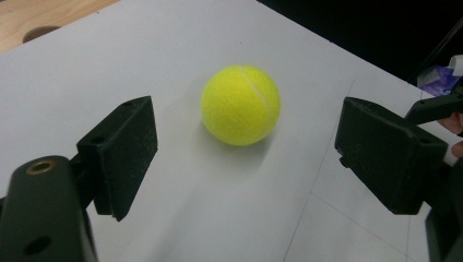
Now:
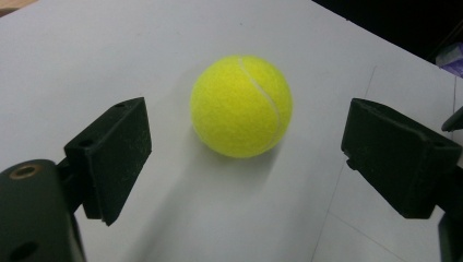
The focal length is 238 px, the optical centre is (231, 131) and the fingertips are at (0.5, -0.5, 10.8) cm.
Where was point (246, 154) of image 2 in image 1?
[244, 141]
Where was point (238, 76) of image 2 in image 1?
[239, 79]
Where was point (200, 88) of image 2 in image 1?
[210, 89]
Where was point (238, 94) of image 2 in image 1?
[239, 92]
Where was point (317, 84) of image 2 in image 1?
[304, 93]
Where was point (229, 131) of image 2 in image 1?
[232, 120]
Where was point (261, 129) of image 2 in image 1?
[256, 119]
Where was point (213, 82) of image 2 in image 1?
[220, 83]
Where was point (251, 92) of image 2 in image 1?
[249, 90]
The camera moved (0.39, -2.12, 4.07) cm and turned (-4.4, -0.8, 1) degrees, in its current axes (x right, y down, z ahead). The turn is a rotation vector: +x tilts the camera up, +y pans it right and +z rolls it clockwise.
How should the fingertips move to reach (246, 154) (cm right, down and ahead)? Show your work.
In image 1: (244, 141)
Lens distortion: small
Without the rotation = (244, 141) rotated by (4.4, 0.8, -1) degrees = (247, 122)
Shift in y = 122 - 154 = -32 px
Pixels from centre = 122 - 131 = -9 px
Depth = (focal length × move down - pixels from centre × move ahead) / shift = (238 × (-2.12) - (-9) × 4.07) / (-32) = (-504.56 - (-36.63)) / (-32) = -467.93 / (-32) = 14.6 cm
Right of the camera = (x - centre x) × depth / focal length = (246 - 231) × 14.6 / 238 = 0.9 cm
Down from the camera = (y - centre y) × depth / focal length = (154 - 131) × 14.6 / 238 = 1.4 cm
Offset = (right, down, depth) - fingertips = (0.9, 1.4, 14.6) - (0.5, -0.5, 10.8) = (0.4, 1.9, 3.8) cm
Would closing now pinch that exact spot? no
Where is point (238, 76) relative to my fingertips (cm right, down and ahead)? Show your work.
In image 1: (239, 79)
Lens distortion: small
Without the rotation = (239, 79) rotated by (4.4, 0.8, -1) degrees = (241, 59)
Shift in y = 59 - 76 = -17 px
Pixels from centre = 59 - 131 = -72 px
Depth = (focal length × move down - pixels from centre × move ahead) / shift = (238 × (-2.12) - (-72) × 4.07) / (-17) = (-504.56 - (-293.04)) / (-17) = -211.52 / (-17) = 12.4 cm
Right of the camera = (x - centre x) × depth / focal length = (238 - 231) × 12.4 / 238 = 0.4 cm
Down from the camera = (y - centre y) × depth / focal length = (76 - 131) × 12.4 / 238 = -2.9 cm
Offset = (right, down, depth) - fingertips = (0.4, -2.9, 12.4) - (0.5, -0.5, 10.8) = (-0.1, -2.4, 1.6) cm
Would closing now pinch that exact spot? no
